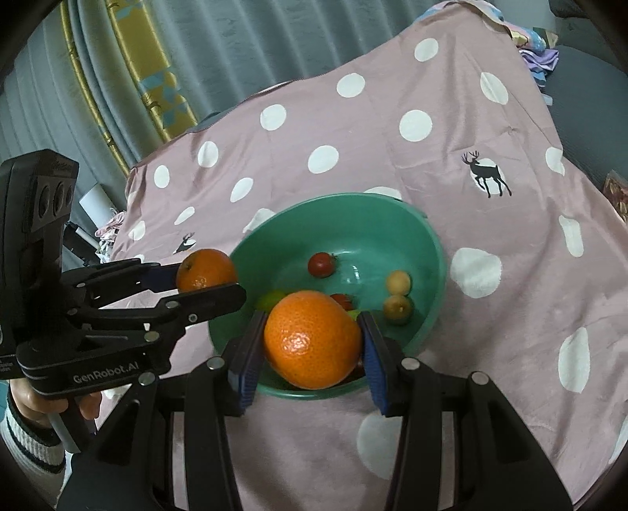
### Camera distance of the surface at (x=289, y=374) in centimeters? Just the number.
9.2

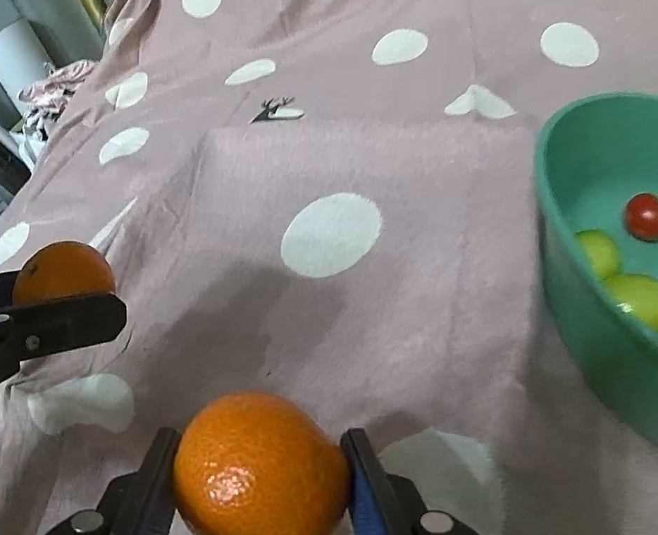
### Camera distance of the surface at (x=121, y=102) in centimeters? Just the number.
57.9

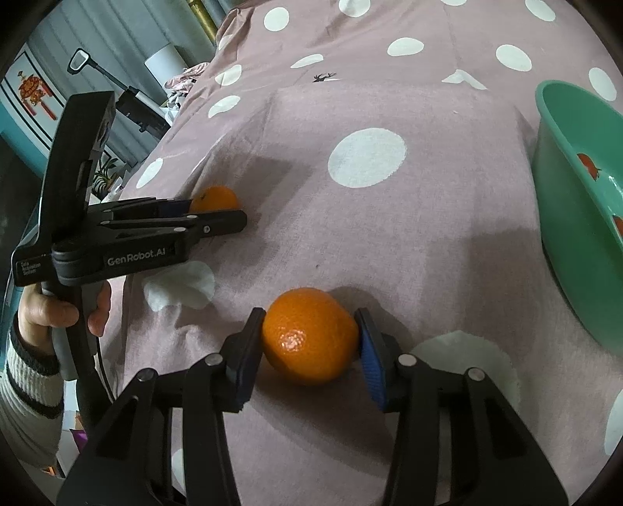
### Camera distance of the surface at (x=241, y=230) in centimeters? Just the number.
19.6

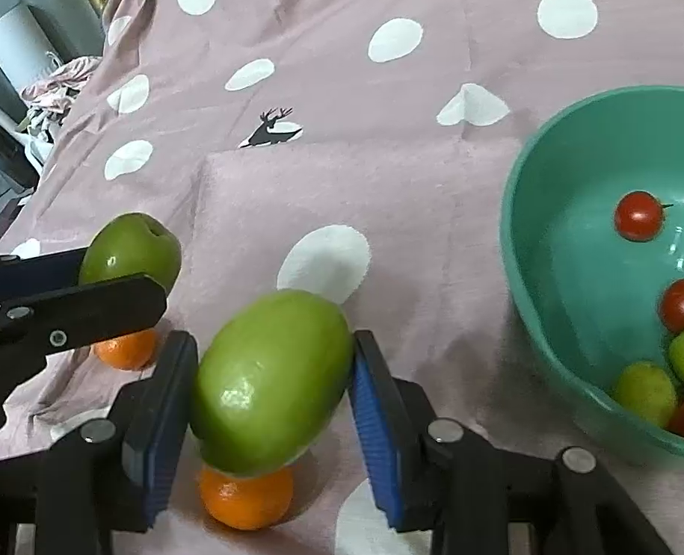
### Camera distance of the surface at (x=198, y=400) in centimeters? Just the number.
9.9

